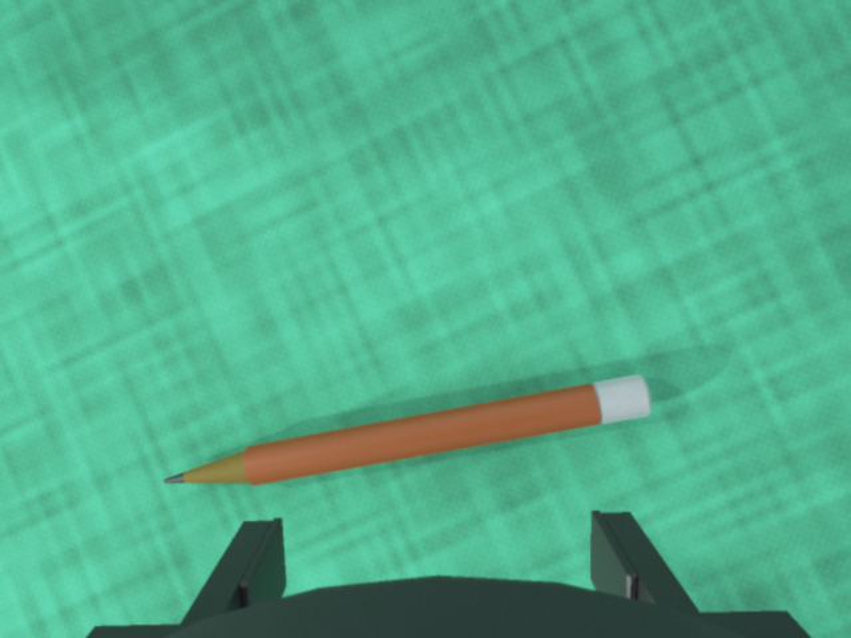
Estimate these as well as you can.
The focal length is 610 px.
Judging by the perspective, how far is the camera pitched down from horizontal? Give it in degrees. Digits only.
85

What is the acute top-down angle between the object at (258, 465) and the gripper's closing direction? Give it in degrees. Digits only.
9

